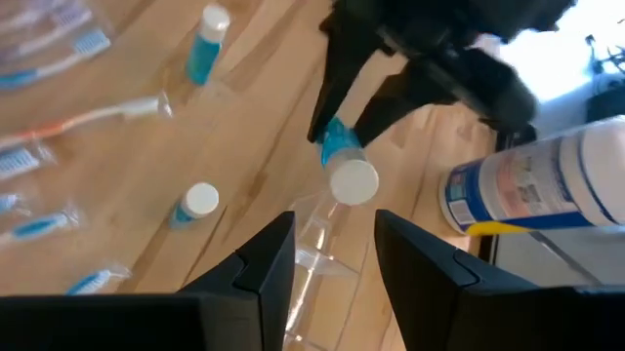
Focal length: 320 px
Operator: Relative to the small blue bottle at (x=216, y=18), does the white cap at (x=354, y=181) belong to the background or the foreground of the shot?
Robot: the foreground
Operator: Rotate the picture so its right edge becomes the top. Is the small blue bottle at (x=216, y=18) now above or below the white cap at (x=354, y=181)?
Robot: below
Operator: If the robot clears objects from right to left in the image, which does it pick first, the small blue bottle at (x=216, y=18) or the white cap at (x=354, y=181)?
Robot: the white cap
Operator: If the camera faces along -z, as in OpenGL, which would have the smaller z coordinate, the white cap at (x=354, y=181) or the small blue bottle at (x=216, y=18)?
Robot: the small blue bottle
